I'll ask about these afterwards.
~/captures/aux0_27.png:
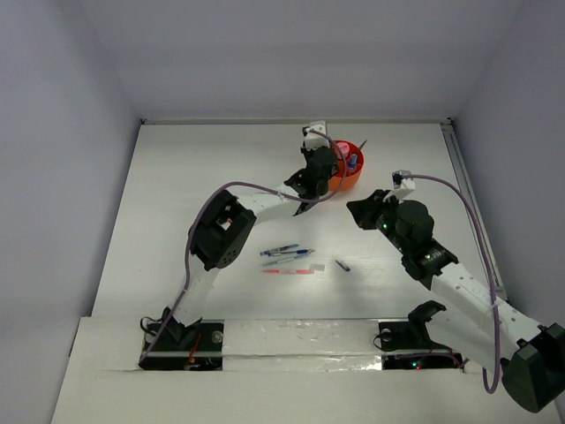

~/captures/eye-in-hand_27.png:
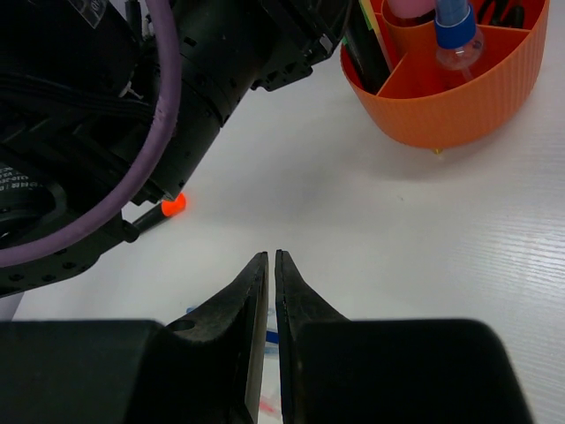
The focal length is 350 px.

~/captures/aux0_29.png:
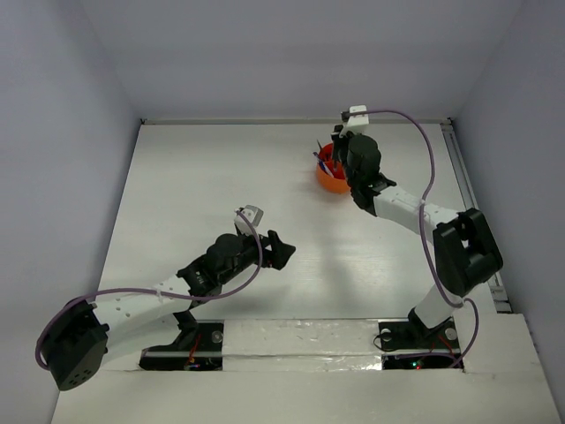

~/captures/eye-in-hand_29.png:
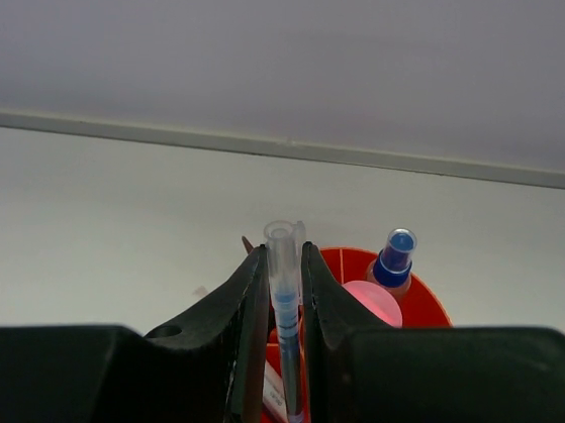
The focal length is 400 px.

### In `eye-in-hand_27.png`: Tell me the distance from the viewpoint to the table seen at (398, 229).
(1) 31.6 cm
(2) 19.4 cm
1

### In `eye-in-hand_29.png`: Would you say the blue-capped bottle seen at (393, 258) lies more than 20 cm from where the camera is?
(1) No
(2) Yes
2

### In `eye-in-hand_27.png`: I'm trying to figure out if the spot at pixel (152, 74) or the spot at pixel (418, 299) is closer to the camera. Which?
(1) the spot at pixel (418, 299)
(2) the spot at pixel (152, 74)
2

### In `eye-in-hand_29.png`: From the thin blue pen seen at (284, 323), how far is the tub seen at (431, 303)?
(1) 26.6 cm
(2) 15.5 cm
2

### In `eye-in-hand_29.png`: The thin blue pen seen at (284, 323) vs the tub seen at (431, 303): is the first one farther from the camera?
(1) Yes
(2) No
2

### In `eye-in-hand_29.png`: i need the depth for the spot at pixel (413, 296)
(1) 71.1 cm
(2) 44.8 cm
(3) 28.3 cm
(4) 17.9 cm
3

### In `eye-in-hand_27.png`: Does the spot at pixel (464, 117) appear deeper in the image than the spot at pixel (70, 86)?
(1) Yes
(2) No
1

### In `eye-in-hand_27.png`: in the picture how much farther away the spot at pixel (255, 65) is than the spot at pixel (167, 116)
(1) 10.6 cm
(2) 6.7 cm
2

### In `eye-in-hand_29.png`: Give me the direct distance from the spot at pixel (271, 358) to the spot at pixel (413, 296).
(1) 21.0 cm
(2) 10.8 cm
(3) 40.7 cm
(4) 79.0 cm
2

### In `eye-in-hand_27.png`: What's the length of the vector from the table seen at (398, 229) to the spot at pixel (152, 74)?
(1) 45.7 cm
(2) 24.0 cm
2

